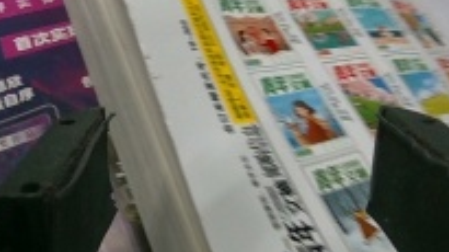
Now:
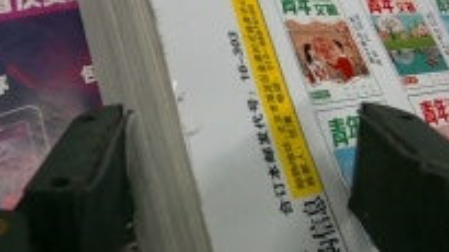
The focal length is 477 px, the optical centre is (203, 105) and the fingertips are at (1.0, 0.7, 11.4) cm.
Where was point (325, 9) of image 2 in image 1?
[254, 9]
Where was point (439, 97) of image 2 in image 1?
[349, 63]
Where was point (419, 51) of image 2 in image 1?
[331, 33]
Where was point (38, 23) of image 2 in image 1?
[50, 52]
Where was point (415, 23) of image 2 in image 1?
[327, 15]
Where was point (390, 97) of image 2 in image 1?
[309, 64]
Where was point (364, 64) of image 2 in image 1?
[286, 43]
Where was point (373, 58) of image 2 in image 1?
[294, 39]
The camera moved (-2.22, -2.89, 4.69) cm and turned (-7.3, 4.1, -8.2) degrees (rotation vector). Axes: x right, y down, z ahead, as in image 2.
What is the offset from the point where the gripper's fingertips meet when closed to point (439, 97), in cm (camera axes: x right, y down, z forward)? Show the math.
Match in image 1: (349, 63)
Lens distortion: small
Without the rotation = (349, 63) rotated by (7.3, -4.1, 8.2) degrees = (323, 21)
Shift in x = 323 − 439 = -116 px
Pixels from centre = 323 − 203 = 120 px
Depth = (focal length × move right − pixels from centre × move ahead) ÷ shift = (477 × (-2.22) − 120 × 4.69) ÷ (-116) = (-1058.94 − 562.8) ÷ (-116) = -1621.74 ÷ (-116) = 14.0 cm
Right of the camera = (x − centre x) × depth ÷ focal length = (439 − 203) × 14.0 ÷ 477 = 6.9 cm
Down from the camera = (y − centre y) × depth ÷ focal length = (97 − 105) × 14.0 ÷ 477 = -0.2 cm
Offset = (right, down, depth) − fingertips = (6.9, -0.2, 14.0) − (1.0, 0.7, 11.4) = (5.9, -0.9, 2.6) cm
If I closed now, would that point be between the fingertips? no
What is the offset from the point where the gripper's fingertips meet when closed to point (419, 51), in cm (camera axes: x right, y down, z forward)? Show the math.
Match in image 1: (331, 33)
Lens distortion: small
Without the rotation = (331, 33) rotated by (7.3, -4.1, 8.2) degrees = (311, -12)
Shift in x = 311 − 419 = -108 px
Pixels from centre = 311 − 203 = 108 px
Depth = (focal length × move right − pixels from centre × move ahead) ÷ shift = (477 × (-2.22) − 108 × 4.69) ÷ (-108) = (-1058.94 − 506.52) ÷ (-108) = -1565.46 ÷ (-108) = 14.5 cm
Right of the camera = (x − centre x) × depth ÷ focal length = (419 − 203) × 14.5 ÷ 477 = 6.6 cm
Down from the camera = (y − centre y) × depth ÷ focal length = (51 − 105) × 14.5 ÷ 477 = -1.6 cm
Offset = (right, down, depth) − fingertips = (6.6, -1.6, 14.5) − (1.0, 0.7, 11.4) = (5.6, -2.3, 3.1) cm
If I closed now, would that point be between the fingertips? no
